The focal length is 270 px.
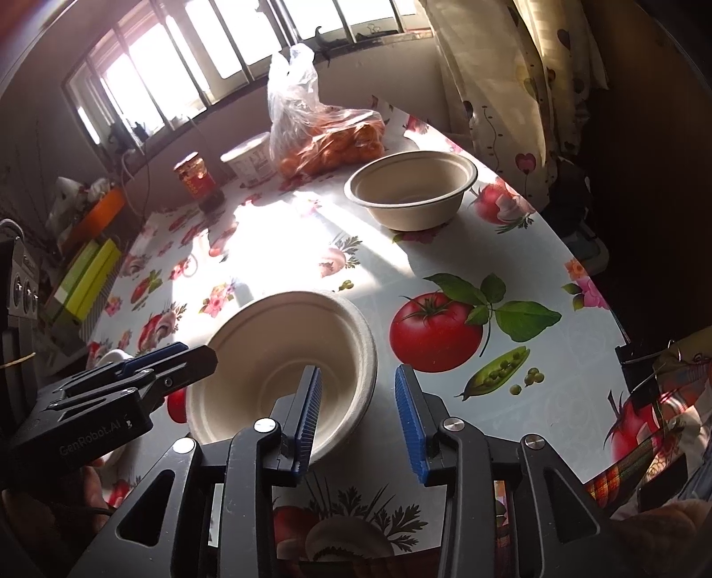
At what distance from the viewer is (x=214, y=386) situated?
0.539ft

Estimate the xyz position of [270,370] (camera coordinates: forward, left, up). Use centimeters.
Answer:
(19.1, 6.3, -5.1)

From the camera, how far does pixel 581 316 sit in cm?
15.5

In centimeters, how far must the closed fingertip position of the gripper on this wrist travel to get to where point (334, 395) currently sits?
5.0

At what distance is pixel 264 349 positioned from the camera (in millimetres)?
192

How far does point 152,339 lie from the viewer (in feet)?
1.031

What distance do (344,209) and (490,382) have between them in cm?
26.8

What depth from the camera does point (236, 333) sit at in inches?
7.34

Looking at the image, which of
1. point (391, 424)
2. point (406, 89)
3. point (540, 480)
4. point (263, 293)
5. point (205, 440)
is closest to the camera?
point (540, 480)

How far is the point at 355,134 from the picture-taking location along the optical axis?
383 mm

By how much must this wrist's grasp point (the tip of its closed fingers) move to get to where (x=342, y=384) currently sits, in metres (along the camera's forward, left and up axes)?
(0.041, 0.009, -0.017)

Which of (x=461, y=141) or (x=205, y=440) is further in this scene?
(x=461, y=141)

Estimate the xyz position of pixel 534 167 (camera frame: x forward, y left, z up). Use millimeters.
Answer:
(383, -334, 251)

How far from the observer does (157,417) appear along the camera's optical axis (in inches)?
8.86

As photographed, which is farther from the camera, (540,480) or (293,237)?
(293,237)

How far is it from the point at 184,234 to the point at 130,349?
29.9 cm

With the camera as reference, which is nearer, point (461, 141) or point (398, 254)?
point (398, 254)

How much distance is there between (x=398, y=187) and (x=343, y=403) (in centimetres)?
24.3

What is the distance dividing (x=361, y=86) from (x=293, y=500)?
0.801m

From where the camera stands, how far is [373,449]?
6.15 inches

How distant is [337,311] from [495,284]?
129mm

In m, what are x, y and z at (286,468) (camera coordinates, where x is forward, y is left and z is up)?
(0.064, 0.019, -0.046)

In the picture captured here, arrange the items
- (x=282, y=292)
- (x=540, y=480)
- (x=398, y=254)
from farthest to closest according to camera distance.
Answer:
(x=398, y=254) > (x=282, y=292) > (x=540, y=480)

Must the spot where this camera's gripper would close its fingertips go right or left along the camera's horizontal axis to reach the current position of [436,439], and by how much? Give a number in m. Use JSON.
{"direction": "right", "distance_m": 0.024}

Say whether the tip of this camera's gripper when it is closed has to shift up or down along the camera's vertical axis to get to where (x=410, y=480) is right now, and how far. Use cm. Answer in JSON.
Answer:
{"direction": "down", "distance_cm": 7.0}

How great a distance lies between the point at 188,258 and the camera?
0.419 m

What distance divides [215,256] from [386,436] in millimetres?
360
